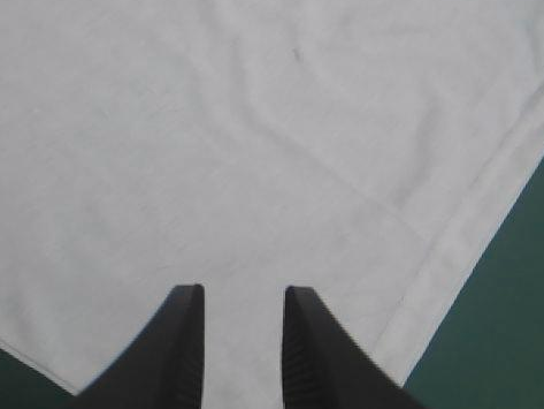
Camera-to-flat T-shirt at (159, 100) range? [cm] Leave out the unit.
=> 27.7
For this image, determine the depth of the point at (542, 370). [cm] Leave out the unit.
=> 33.4
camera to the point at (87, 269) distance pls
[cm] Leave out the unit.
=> 27.0
